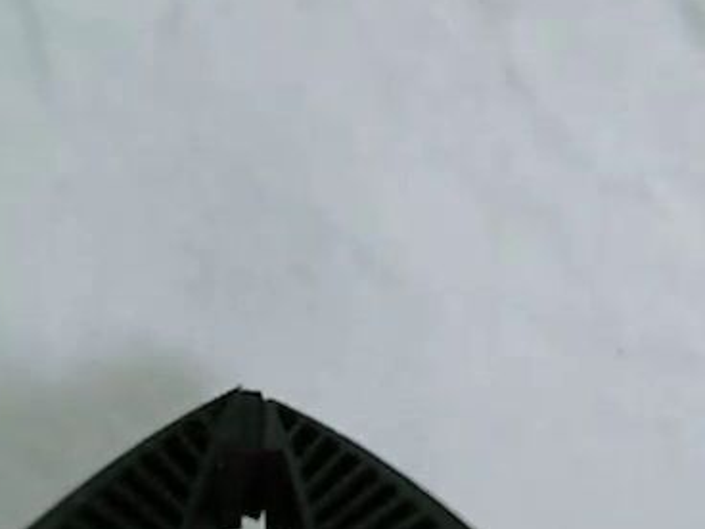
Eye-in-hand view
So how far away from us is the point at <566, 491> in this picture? It's roughly 14.4 cm from the lens.
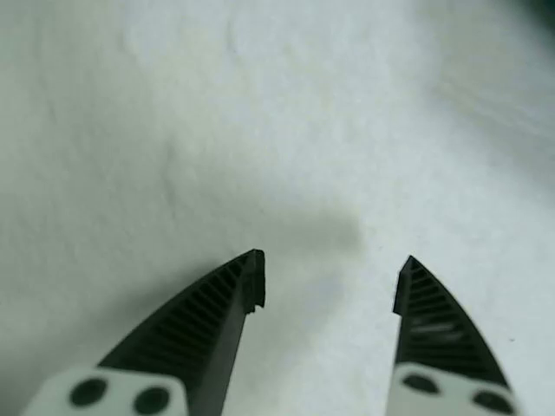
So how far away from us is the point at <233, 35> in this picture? It's roughly 13.5 cm from the lens.
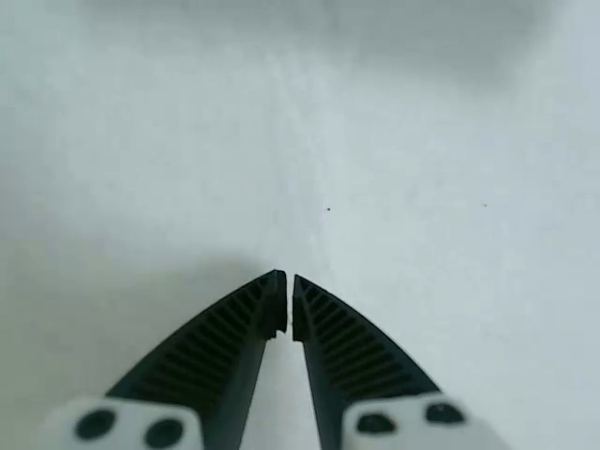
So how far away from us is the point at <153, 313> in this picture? It's roughly 12.6 cm from the lens.
